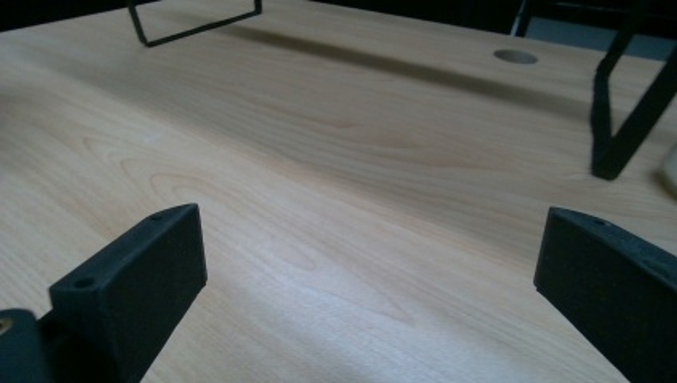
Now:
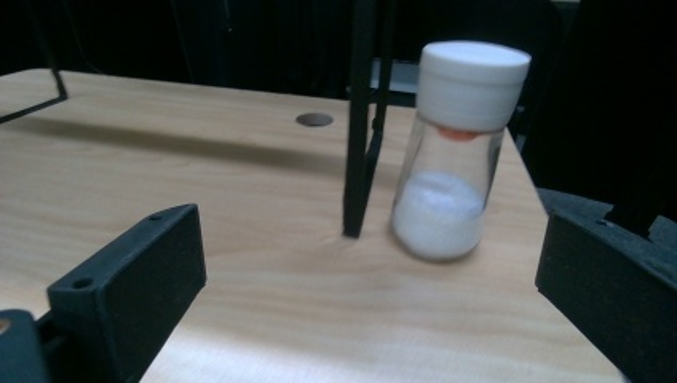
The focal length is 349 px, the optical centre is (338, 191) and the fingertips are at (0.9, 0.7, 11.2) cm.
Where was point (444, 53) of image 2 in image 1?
out of view
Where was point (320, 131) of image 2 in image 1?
[527, 69]
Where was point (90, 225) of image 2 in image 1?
[313, 119]
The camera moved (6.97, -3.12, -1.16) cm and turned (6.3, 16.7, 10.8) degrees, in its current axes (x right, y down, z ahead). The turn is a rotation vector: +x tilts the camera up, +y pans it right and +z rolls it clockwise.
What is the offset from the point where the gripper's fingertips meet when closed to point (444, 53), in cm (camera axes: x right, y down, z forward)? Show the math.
Match in image 1: out of view, so can't triangulate
Depth by eye ~ 17.3 cm
Right of the camera = (x - centre x) * depth / focal length = (444 - 338) * 17.3 / 349 = 5.3 cm
Down from the camera = (y - centre y) * depth / focal length = (53 - 191) * 17.3 / 349 = -6.8 cm
Offset = (right, down, depth) - fingertips = (5.3, -6.8, 17.3) - (0.9, 0.7, 11.2) = (4.4, -7.5, 6.1) cm
Between the fingers? no
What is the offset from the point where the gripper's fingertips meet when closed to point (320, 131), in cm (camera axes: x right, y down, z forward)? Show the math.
Match in image 1: (527, 69)
Lens distortion: small
Without the rotation = (527, 69) rotated by (-6.3, -16.7, -10.8) degrees = (388, 100)
Parallax in x = 388 - 320 = 68 px
Pixels from centre = 388 - 338 = 50 px
Depth = (focal length * move right - pixels from centre * move ahead) / parallax = (349 * 6.97 - 50 * (-1.16)) / 68 = (2432.53 - (-58)) / 68 = 2490.53 / 68 = 36.6 cm
Right of the camera = (x - centre x) * depth / focal length = (320 - 338) * 36.6 / 349 = -1.9 cm
Down from the camera = (y - centre y) * depth / focal length = (131 - 191) * 36.6 / 349 = -6.3 cm
Offset = (right, down, depth) - fingertips = (-1.9, -6.3, 36.6) - (0.9, 0.7, 11.2) = (-2.8, -7.0, 25.4) cm
Between the fingers? no
